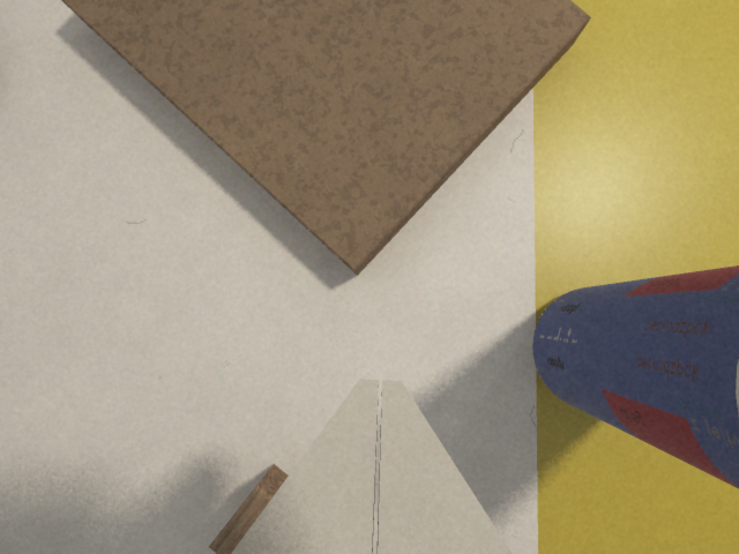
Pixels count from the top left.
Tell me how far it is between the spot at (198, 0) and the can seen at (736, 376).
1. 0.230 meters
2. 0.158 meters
1
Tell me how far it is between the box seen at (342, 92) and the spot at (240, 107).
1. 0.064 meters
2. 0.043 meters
2
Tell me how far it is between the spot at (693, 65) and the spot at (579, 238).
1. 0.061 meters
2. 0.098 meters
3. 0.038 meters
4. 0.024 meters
2
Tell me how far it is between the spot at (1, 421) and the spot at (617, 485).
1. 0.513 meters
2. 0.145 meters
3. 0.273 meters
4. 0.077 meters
3
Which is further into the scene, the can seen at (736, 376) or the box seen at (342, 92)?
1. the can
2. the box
2
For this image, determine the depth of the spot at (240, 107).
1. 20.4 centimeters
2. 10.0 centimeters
1
